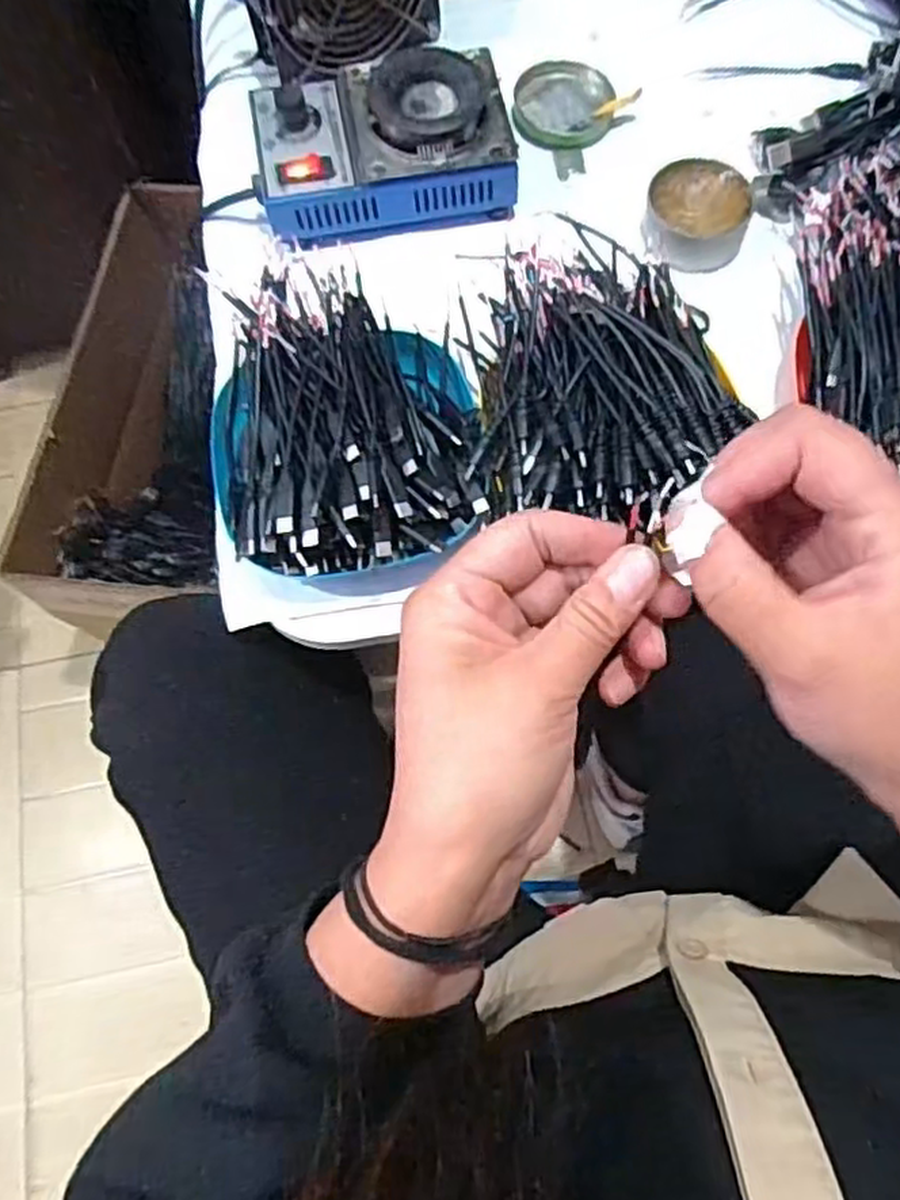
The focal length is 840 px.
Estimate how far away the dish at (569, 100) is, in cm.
55.3
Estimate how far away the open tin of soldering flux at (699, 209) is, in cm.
51.5
